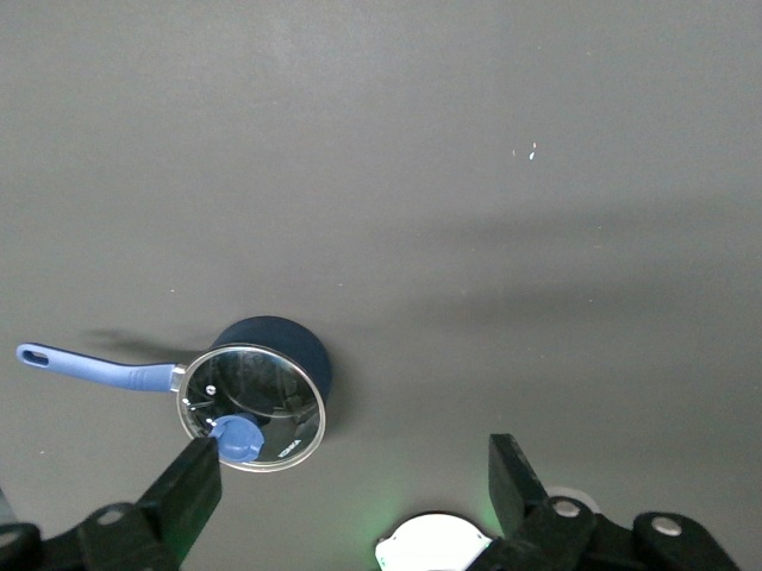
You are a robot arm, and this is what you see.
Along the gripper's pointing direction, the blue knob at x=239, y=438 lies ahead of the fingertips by 0.348 metres.
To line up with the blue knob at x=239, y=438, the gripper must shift left.
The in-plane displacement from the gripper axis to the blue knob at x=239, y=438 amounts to 0.155 metres to the left and 0.137 metres down.
